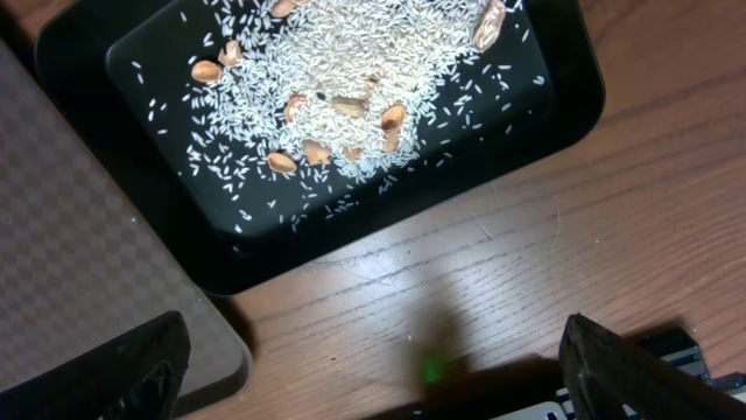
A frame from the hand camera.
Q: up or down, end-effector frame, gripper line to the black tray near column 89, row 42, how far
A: 7cm up
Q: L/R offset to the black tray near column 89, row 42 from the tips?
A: 17cm left
